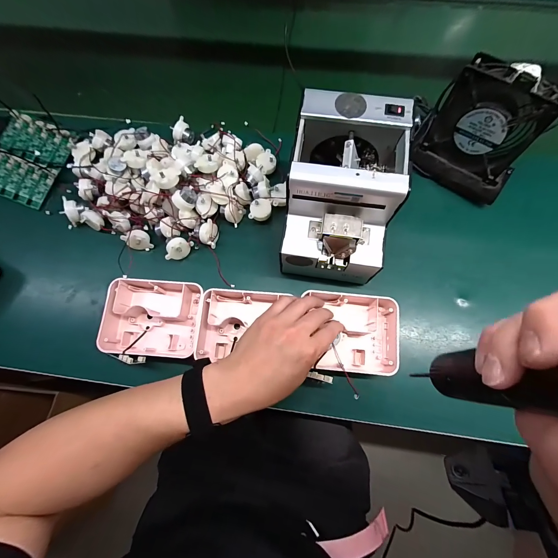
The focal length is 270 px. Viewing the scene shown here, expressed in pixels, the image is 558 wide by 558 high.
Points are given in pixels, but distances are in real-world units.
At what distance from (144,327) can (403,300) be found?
1.202 feet

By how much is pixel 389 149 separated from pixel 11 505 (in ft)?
1.656

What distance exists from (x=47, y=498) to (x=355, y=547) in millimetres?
373

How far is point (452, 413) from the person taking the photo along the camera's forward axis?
11.70 inches

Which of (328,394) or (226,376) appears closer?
(226,376)

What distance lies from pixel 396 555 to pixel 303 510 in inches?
13.73

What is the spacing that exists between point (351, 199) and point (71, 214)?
1.331ft

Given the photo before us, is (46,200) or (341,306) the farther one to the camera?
(46,200)

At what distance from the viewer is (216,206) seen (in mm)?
413

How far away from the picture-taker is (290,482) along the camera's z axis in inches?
14.89

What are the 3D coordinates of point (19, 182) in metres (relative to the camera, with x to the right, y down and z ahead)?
(-0.420, -0.156, 0.444)

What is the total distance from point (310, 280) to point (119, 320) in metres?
0.280

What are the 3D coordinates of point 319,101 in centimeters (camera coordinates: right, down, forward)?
(4.5, -19.5, 30.6)

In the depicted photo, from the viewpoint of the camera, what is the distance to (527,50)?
807 millimetres

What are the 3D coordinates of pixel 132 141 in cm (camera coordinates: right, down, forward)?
(-23.9, -22.5, 45.1)

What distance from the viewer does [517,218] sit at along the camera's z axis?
16.66 inches

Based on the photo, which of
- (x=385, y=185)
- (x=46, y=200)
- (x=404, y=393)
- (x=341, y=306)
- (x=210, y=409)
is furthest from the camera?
(x=46, y=200)

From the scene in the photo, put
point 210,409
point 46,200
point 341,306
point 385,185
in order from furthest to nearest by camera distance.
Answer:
point 46,200
point 341,306
point 385,185
point 210,409

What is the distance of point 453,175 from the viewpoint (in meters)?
0.423

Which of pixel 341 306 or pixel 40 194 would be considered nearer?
pixel 341 306

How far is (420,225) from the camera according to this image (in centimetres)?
41.6

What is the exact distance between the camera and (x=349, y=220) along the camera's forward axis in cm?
31.5

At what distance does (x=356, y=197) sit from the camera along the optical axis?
11.65 inches
